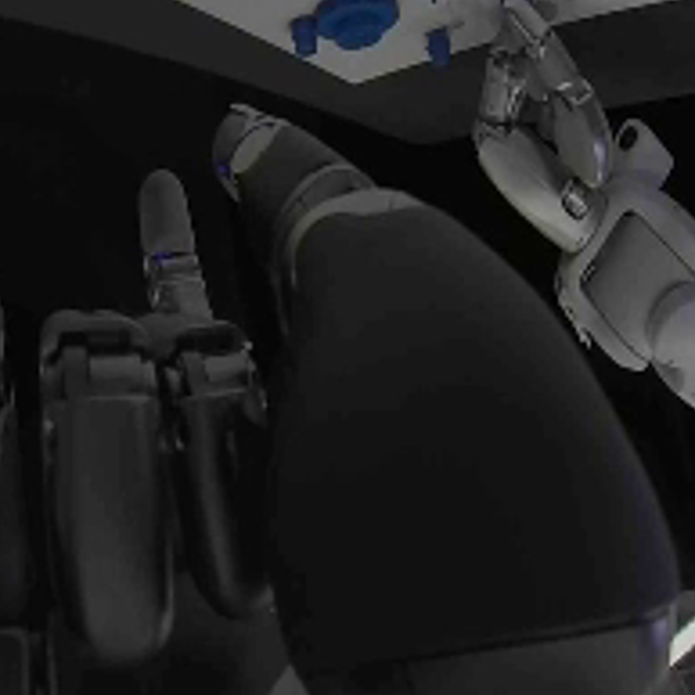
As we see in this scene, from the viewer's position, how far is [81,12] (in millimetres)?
253

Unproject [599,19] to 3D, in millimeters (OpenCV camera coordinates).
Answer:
(237, -229, 368)

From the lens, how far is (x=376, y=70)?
44.2 cm

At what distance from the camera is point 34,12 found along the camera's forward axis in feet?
0.773

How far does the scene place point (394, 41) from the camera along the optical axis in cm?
38.0

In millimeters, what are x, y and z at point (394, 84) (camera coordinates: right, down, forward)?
(56, -233, 505)

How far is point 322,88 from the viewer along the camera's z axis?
0.492 m

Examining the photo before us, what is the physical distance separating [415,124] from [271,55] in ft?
1.109

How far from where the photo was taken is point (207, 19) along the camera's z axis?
30.5 cm

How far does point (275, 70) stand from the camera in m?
0.421

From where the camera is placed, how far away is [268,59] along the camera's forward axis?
1.290ft

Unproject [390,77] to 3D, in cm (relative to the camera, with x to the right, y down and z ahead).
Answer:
(5.0, -22.9, 48.1)

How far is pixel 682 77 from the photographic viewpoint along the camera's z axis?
533 mm
